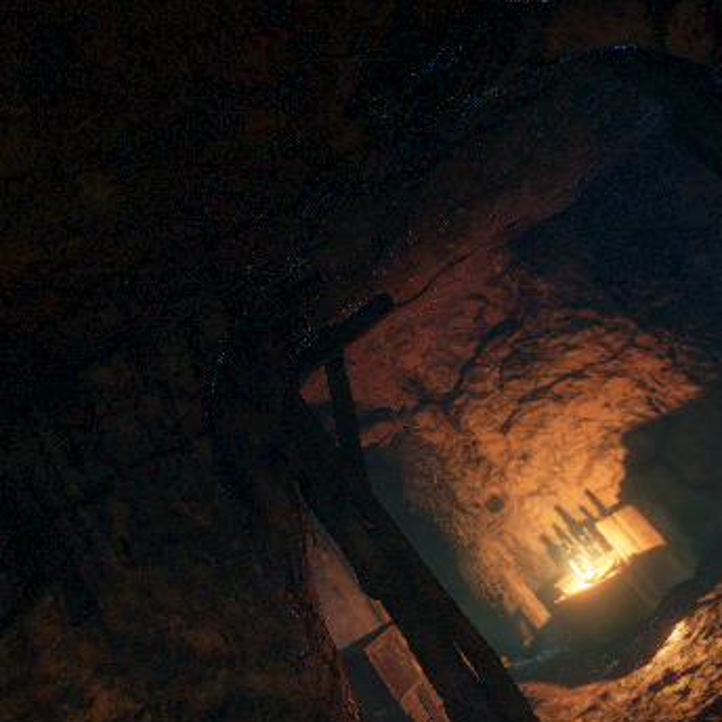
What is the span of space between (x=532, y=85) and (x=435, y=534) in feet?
25.1

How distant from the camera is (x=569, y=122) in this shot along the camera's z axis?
7006 millimetres

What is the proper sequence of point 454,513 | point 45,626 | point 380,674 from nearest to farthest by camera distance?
1. point 45,626
2. point 380,674
3. point 454,513

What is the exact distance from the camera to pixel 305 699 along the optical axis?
16.3 feet

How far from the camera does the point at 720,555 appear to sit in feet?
29.3

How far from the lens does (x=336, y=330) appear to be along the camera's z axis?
653 centimetres

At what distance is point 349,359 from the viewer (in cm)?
908

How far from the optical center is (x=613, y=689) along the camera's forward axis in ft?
24.0

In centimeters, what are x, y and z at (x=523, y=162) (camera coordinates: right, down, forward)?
(151, -192, 681)

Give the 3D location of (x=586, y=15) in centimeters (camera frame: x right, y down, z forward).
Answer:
(130, -205, 424)

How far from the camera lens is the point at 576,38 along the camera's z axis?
440cm

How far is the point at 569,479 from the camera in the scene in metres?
10.3

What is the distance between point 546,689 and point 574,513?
114 inches

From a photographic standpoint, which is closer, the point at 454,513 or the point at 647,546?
the point at 647,546

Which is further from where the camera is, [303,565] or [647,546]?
[647,546]

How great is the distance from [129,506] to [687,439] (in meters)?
7.28

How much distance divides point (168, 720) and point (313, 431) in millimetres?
2707

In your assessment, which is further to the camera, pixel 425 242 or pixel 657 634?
pixel 657 634

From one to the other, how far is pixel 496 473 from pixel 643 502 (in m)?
2.07

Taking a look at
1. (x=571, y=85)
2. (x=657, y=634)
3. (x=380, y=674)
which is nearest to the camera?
(x=571, y=85)

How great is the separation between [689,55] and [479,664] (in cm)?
453

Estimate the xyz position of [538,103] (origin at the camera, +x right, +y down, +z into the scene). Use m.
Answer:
(1.46, -2.19, 6.02)

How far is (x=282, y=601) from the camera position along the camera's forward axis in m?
5.43
